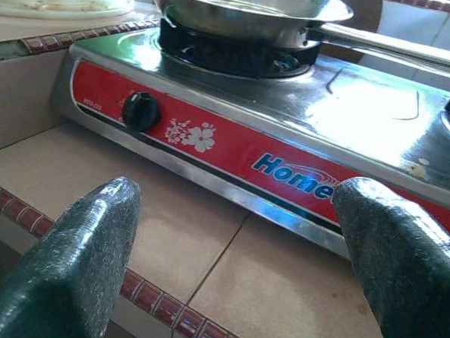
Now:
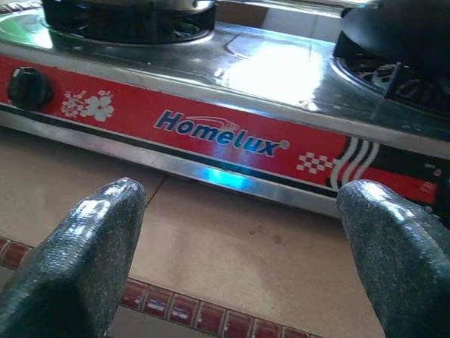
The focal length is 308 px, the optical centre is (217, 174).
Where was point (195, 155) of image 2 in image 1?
[289, 203]
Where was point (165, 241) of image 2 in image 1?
[246, 286]
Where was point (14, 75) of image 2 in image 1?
[131, 99]
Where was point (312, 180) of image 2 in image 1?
hidden
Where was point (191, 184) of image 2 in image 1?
[274, 227]
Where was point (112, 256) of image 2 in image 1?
on the gripper
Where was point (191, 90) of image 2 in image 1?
[295, 137]
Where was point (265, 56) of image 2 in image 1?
[368, 102]
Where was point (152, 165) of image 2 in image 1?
[243, 205]
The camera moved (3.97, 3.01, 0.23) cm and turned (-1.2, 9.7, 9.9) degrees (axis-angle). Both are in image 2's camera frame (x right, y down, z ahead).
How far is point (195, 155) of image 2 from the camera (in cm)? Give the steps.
Same point in image 1: (289, 203)
Lens distortion: small
Corrected for the turn = (289, 203) rotated by (1.2, -9.7, -9.9) degrees = (239, 188)
Disparity in x = 239 - 195 = 44 px
Pixels from centre = 239 - 217 = 22 px
Depth = (focal length · move right - pixels from centre · move ahead) / disparity = (308 · 3.97 - 22 · 0.23) / 44 = (1222.76 - 5.06) / 44 = 1217.7 / 44 = 27.7 cm
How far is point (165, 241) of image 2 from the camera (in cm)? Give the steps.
Same point in image 1: (246, 286)
Lens distortion: small
Corrected for the turn = (246, 286) rotated by (1.2, -9.7, -9.9) degrees = (212, 276)
Disparity in x = 212 - 165 = 47 px
Pixels from centre = 212 - 217 = -5 px
Depth = (focal length · move right - pixels from centre · move ahead) / disparity = (308 · 3.97 - (-5) · 0.23) / 47 = (1222.76 - (-1.15)) / 47 = 1223.91 / 47 = 26.0 cm
